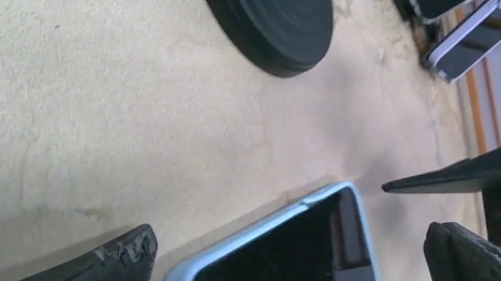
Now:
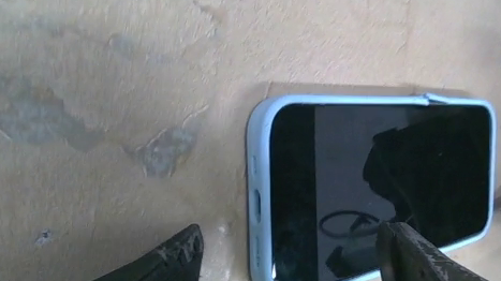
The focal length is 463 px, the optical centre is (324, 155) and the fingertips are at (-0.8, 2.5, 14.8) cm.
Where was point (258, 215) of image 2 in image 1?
out of view
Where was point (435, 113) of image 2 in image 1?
[314, 210]
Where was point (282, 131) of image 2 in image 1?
out of view
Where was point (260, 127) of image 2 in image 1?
out of view
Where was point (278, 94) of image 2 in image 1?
[178, 261]
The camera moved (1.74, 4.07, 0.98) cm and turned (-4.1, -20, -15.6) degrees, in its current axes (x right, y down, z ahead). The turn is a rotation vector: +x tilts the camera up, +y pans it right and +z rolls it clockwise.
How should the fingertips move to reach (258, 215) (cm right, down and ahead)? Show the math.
Match in image 1: out of view, so can't triangulate
Depth by eye ≈ 15.9 cm
Right of the camera = (x - centre x) * depth / focal length = (258 - 324) * 15.9 / 463 = -2.3 cm
Down from the camera = (y - centre y) * depth / focal length = (215 - 155) * 15.9 / 463 = 2.1 cm
Offset = (right, down, depth) - fingertips = (-2.3, 2.1, 15.9) - (-0.8, 2.5, 14.8) = (-1.5, -0.4, 1.1) cm
Between the fingers? maybe
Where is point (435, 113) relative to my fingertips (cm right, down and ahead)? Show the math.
Match in image 1: (314, 210)
Lens distortion: small
Corrected for the turn = (314, 210) rotated by (4.1, 20, 15.6) degrees = (468, 196)
Parallax in y = 196 - 113 = 83 px
Pixels from centre = 196 - 155 = 41 px
Depth = (focal length * move down - pixels from centre * move ahead) / parallax = (463 * 4.07 - 41 * 0.98) / 83 = (1884.41 - 40.18) / 83 = 1844.23 / 83 = 22.2 cm
Right of the camera = (x - centre x) * depth / focal length = (435 - 324) * 22.2 / 463 = 5.3 cm
Down from the camera = (y - centre y) * depth / focal length = (113 - 155) * 22.2 / 463 = -2.0 cm
Offset = (right, down, depth) - fingertips = (5.3, -2.0, 22.2) - (-0.8, 2.5, 14.8) = (6.1, -4.5, 7.4) cm
Between the fingers? no
